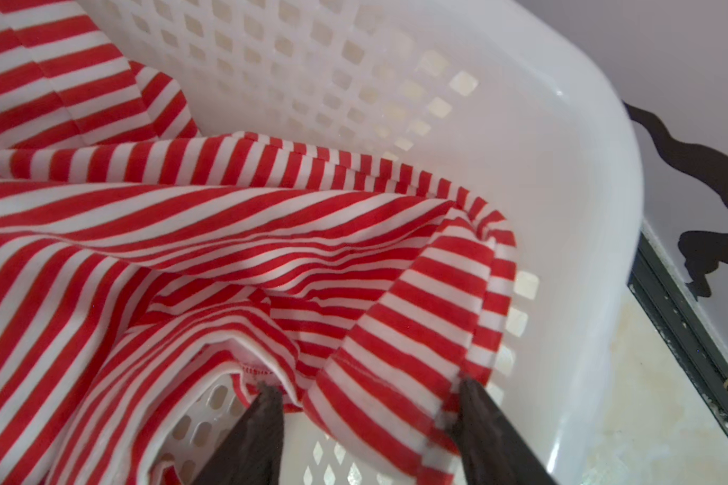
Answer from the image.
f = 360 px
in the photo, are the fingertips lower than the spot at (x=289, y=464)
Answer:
no
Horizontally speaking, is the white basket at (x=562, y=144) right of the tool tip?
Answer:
yes
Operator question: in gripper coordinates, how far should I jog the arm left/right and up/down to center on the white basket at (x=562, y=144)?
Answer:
5.0 cm right, 5.9 cm up
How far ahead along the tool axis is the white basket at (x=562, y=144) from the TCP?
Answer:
2.6 cm
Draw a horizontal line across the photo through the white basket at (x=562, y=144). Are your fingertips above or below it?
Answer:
below
